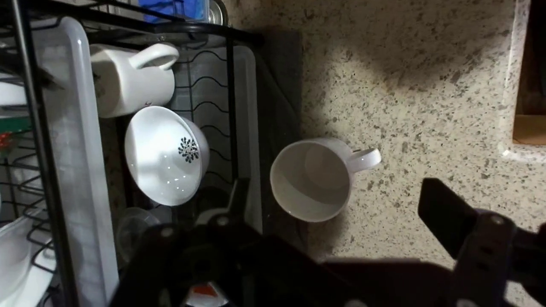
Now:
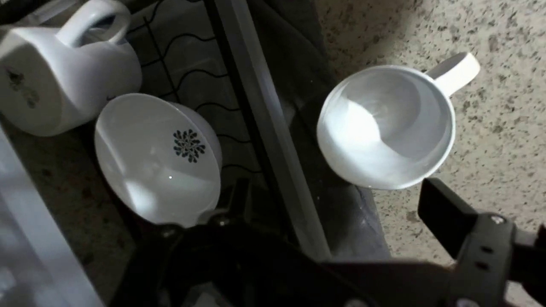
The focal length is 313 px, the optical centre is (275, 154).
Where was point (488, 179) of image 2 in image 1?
[384, 238]
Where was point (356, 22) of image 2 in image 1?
[324, 105]
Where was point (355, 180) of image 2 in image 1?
[287, 208]
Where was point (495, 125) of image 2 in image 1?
[395, 201]
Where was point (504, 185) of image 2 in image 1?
[393, 245]
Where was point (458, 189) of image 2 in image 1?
[364, 238]
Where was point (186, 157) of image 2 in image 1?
[184, 157]
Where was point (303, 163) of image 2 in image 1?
[265, 187]
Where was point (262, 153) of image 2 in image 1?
[235, 171]
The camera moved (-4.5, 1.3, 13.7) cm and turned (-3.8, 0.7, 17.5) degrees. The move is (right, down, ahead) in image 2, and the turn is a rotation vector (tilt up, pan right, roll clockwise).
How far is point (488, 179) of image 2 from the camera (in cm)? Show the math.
In image 1: (384, 238)
Lens distortion: small
Corrected for the turn = (384, 238) rotated by (3.8, -0.7, -17.5) degrees = (395, 181)
Shift in x = 395 - 488 = -93 px
Pixels from centre = 395 - 275 = 120 px
Depth = (focal length * move right - pixels from centre * move ahead) / shift = (313 * (-4.5) - 120 * 13.7) / (-93) = (-1408.5 - 1644) / (-93) = -3052.5 / (-93) = 32.8 cm
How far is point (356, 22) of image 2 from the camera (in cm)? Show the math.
In image 1: (324, 105)
Lens distortion: small
Corrected for the turn = (324, 105) rotated by (3.8, -0.7, -17.5) degrees = (300, 72)
Shift in x = 300 - 356 = -56 px
Pixels from centre = 300 - 275 = 25 px
Depth = (focal length * move right - pixels from centre * move ahead) / shift = (313 * (-4.5) - 25 * 13.7) / (-56) = (-1408.5 - 342.5) / (-56) = -1751 / (-56) = 31.3 cm
